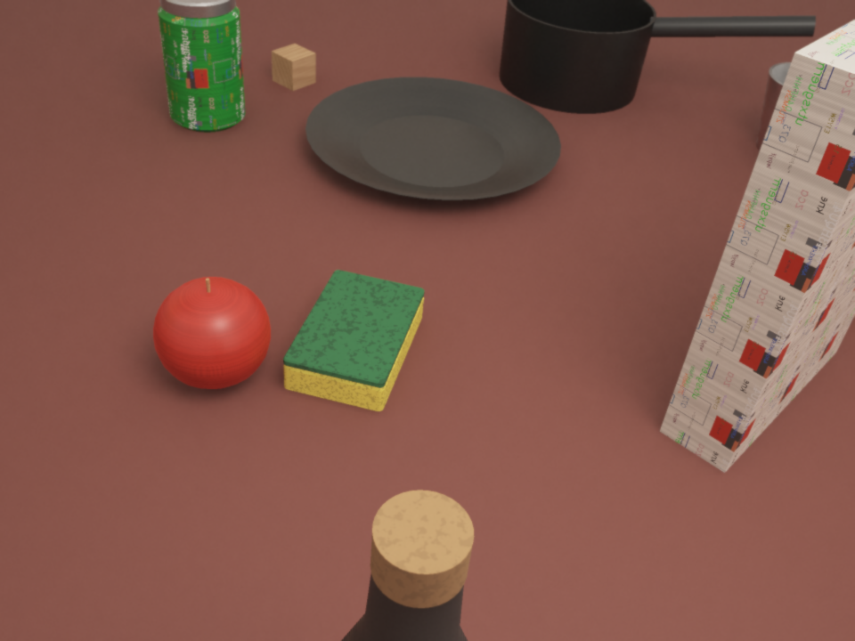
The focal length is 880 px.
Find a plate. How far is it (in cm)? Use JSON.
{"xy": [433, 138], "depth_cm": 92.1}
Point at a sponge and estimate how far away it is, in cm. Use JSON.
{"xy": [354, 340], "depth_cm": 62.7}
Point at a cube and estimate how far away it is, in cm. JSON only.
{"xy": [294, 67], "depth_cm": 97.4}
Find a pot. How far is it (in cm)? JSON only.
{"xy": [602, 58], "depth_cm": 96.0}
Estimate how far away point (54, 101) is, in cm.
92.6
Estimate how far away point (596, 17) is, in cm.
108.8
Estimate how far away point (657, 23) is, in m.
0.99
